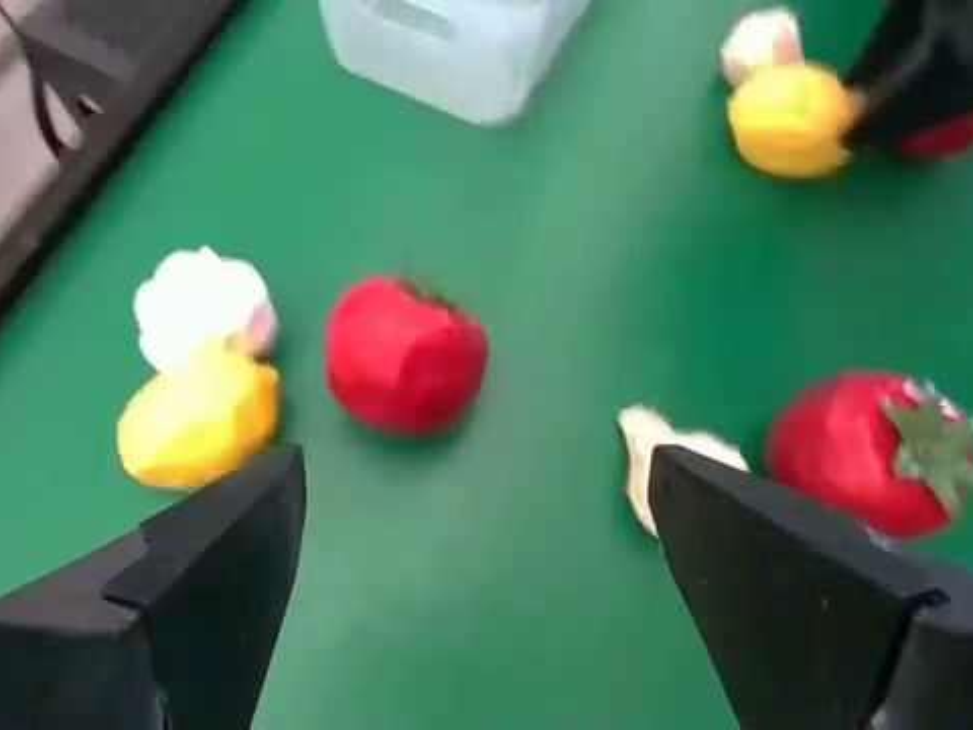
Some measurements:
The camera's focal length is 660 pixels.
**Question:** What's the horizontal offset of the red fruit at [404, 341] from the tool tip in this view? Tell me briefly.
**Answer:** Looks like 0.7 in to the left.

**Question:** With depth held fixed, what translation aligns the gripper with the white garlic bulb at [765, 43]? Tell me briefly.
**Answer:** Shift 6.9 in to the right and 4.1 in up.

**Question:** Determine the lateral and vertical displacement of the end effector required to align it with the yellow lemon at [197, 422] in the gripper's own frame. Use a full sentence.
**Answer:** Move the gripper 3.9 in to the left and 2.0 in down.

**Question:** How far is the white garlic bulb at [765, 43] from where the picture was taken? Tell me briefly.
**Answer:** Roughly 14.0 in from the viewpoint.

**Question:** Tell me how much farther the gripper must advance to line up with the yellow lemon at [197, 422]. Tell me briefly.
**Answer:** Looks like 5.5 in.

